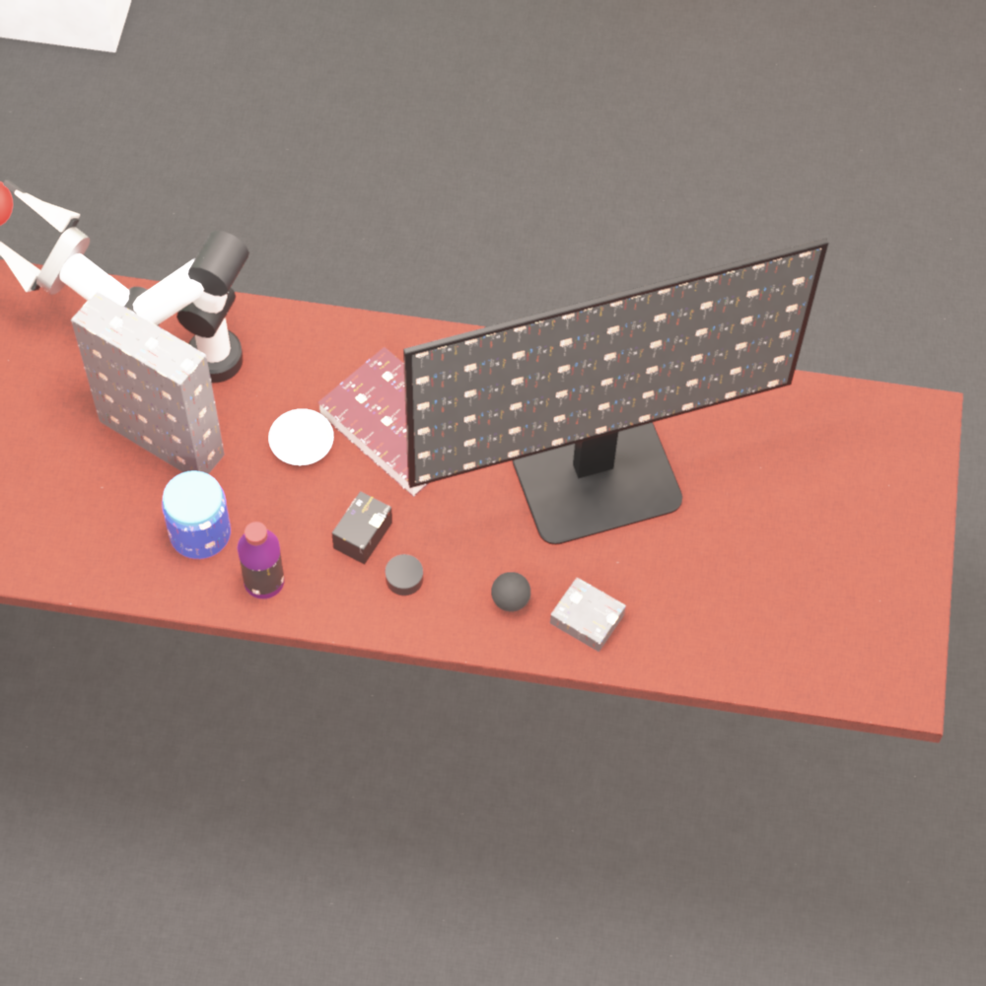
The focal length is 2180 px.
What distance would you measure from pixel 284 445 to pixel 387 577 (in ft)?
0.903

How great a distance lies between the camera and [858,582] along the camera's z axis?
3113 mm

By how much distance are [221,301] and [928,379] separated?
163.4cm

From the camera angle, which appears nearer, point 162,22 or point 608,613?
point 608,613

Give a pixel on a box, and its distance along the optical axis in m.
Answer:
[588,614], 3.047 m

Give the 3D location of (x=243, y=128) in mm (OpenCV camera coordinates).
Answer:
(-509, -742, 4432)

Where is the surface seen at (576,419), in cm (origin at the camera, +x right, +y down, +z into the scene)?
(11.5, -10.1, 299.6)

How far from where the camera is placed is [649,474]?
3.180 meters

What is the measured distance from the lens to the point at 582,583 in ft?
10.075

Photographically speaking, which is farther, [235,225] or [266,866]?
[235,225]

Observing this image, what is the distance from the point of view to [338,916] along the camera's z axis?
364.9 cm

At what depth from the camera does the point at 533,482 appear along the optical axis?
317.1 centimetres

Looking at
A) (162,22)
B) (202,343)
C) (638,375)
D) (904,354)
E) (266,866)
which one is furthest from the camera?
(162,22)

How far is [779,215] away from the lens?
4.351 meters

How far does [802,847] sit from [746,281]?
1276mm

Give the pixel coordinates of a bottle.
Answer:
[260,561]

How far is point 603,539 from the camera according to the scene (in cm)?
313.9

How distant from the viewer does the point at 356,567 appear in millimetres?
3111

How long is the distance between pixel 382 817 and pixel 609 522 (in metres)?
0.863
